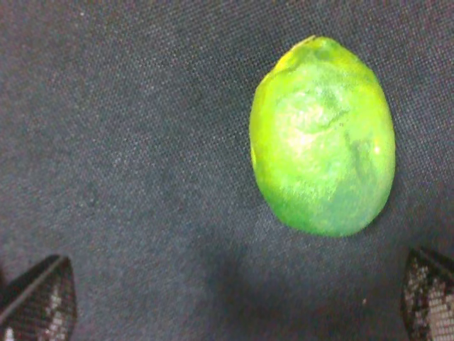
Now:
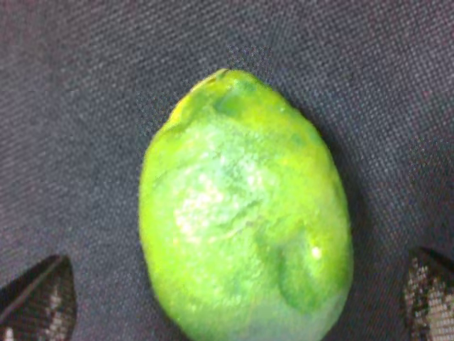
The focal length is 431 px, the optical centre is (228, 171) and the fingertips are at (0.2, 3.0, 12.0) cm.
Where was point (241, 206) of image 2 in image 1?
[335, 114]
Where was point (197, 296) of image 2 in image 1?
[302, 174]
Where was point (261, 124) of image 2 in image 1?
[345, 66]
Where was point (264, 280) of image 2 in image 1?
[348, 162]
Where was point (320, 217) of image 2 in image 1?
[381, 127]
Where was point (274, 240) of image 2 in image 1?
[354, 137]
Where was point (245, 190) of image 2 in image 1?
[338, 105]
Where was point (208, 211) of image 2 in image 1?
[314, 117]
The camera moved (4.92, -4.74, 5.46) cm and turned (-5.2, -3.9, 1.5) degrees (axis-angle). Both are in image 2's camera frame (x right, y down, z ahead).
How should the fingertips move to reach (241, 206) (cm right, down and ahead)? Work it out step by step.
Same point in image 1: (335, 114)
Lens distortion: small
Without the rotation = (335, 114) rotated by (5.2, 3.9, -1.5) degrees = (367, 69)
Disparity in y = 69 - 206 = -137 px
Pixels from centre = 69 - 171 = -102 px
Depth = (focal length * move down - pixels from centre * move ahead) / disparity = (431 * (-4.74) - (-102) * 5.46) / (-137) = (-2042.94 - (-556.92)) / (-137) = -1486.02 / (-137) = 10.8 cm
Right of the camera = (x - centre x) * depth / focal length = (241 - 228) * 10.8 / 431 = 0.3 cm
Down from the camera = (y - centre y) * depth / focal length = (206 - 171) * 10.8 / 431 = 0.9 cm
Offset = (right, down, depth) - fingertips = (0.3, 0.9, 10.8) - (0.2, 3.0, 12.0) = (0.1, -2.1, -1.2) cm
Between the fingers? no
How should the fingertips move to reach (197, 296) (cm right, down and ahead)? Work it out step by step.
Same point in image 1: (302, 174)
Lens distortion: small
Without the rotation = (302, 174) rotated by (5.2, 3.9, -1.5) degrees = (332, 132)
Disparity in y = 132 - 296 = -164 px
Pixels from centre = 132 - 171 = -39 px
Depth = (focal length * move down - pixels from centre * move ahead) / disparity = (431 * (-4.74) - (-39) * 5.46) / (-164) = (-2042.94 - (-212.94)) / (-164) = -1830 / (-164) = 11.2 cm
Right of the camera = (x - centre x) * depth / focal length = (197 - 228) * 11.2 / 431 = -0.8 cm
Down from the camera = (y - centre y) * depth / focal length = (296 - 171) * 11.2 / 431 = 3.2 cm
Offset = (right, down, depth) - fingertips = (-0.8, 3.2, 11.2) - (0.2, 3.0, 12.0) = (-1.0, 0.2, -0.8) cm
Between the fingers? yes
